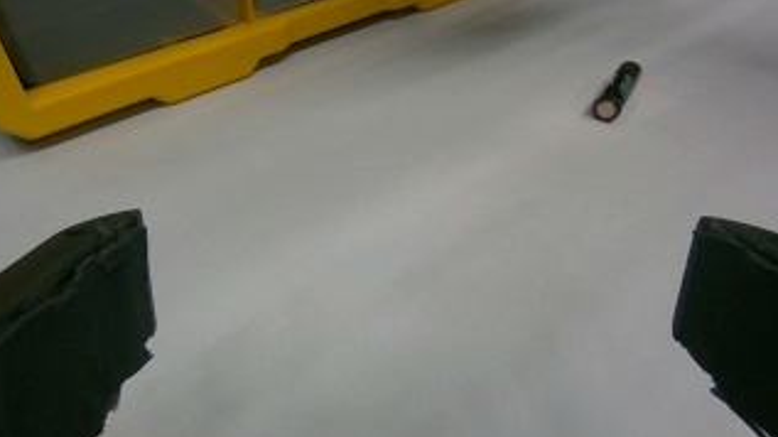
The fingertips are 0.074 m off the table.
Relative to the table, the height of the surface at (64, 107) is 0.018 m.
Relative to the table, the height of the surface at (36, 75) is 0.032 m.
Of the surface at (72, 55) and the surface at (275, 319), the surface at (275, 319) is lower.
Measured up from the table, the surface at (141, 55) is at 0.026 m.
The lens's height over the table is 0.158 m.
